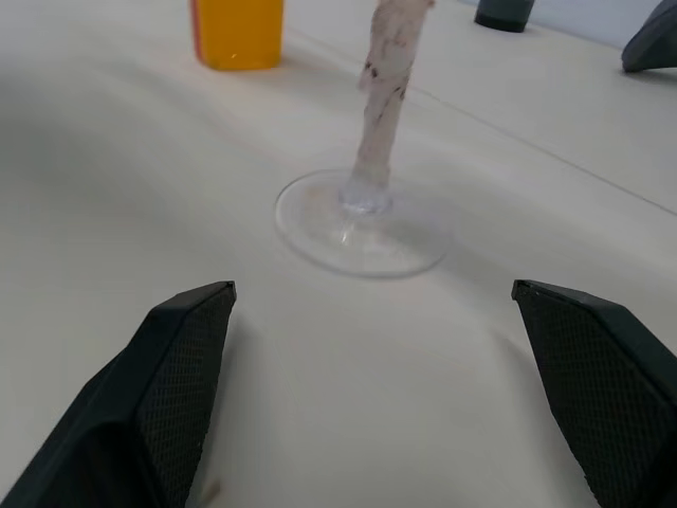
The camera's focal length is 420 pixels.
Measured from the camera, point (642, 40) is 364 mm away.
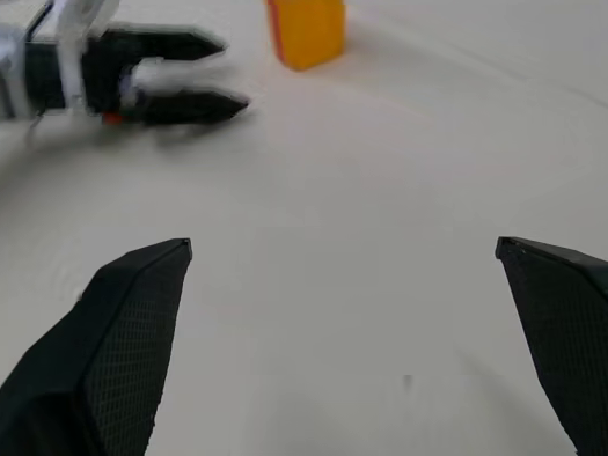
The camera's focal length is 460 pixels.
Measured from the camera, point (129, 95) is 302 mm away.
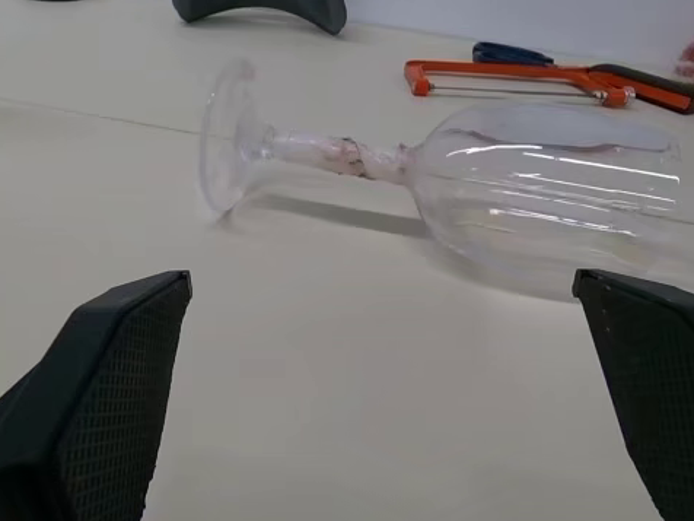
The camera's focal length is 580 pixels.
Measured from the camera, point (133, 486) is 74 mm away.
